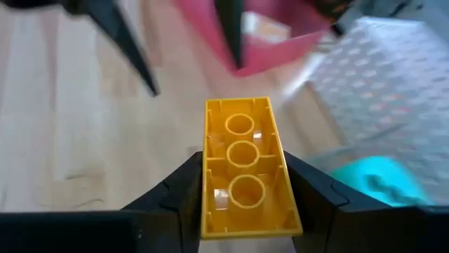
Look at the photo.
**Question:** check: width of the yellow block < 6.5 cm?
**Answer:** Yes

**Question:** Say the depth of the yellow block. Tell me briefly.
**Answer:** Looking through the camera, the yellow block is about 7.9 cm away.

